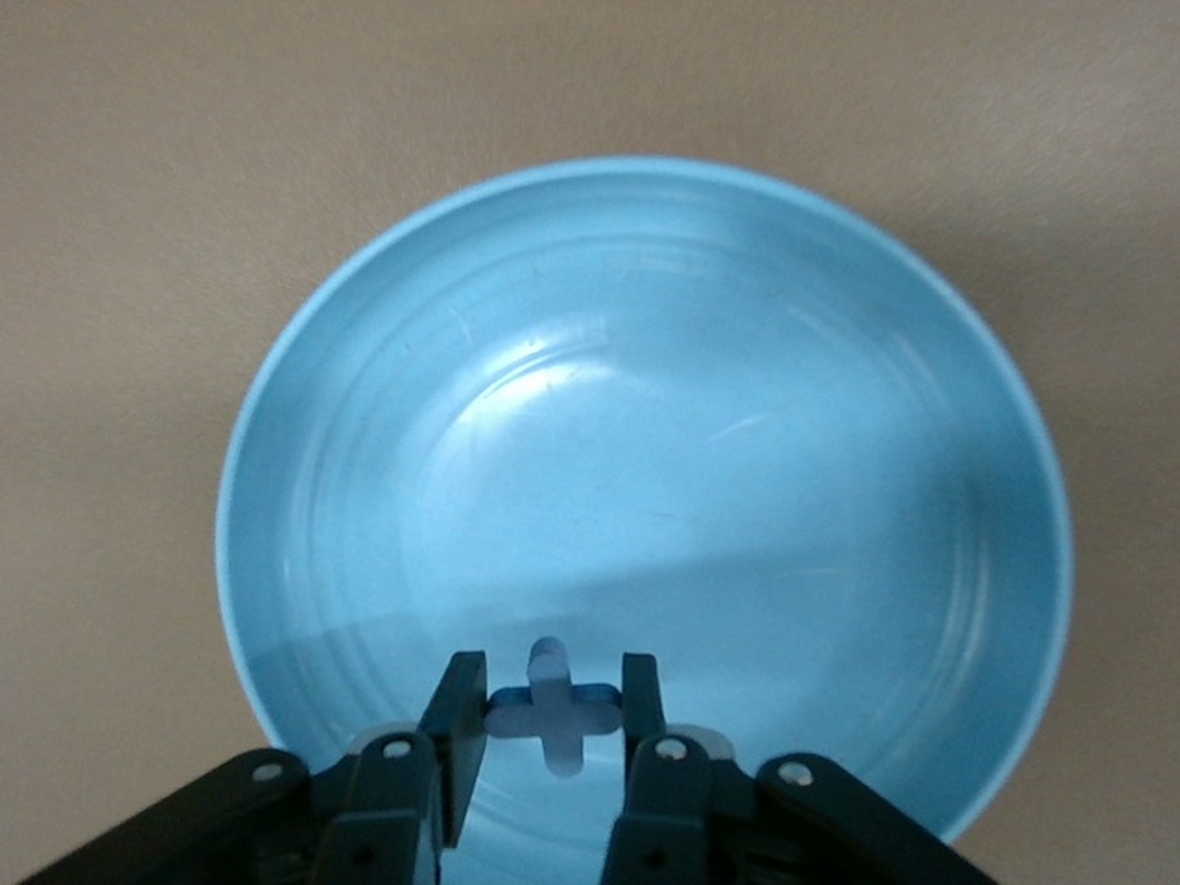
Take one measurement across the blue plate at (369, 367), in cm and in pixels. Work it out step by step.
True size ≈ 18.7 cm
Opposite edges: (232, 434), (1070, 529)
Size in pixels = √((1070 - 232)² + (529 - 434)²) = 843 px
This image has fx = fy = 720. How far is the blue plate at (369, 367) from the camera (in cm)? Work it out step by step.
Depth = focal length · true size / size in pixels = 720 · 18.7 / 843 = 16.0 cm
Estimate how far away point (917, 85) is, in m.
0.163
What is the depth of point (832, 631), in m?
0.186
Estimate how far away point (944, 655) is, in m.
0.178
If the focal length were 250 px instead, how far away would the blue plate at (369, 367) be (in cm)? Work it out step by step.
Depth = focal length · true size / size in pixels = 250 · 18.7 / 843 = 5.5 cm
